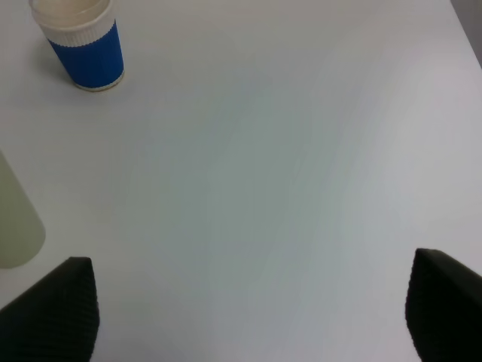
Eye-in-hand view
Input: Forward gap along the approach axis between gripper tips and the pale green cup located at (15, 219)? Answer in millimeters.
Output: Around 208 mm
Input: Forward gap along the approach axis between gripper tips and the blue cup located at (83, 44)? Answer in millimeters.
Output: Around 345 mm
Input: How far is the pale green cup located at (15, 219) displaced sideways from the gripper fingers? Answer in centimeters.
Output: 17.1 cm left
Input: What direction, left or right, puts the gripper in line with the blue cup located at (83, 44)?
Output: Left
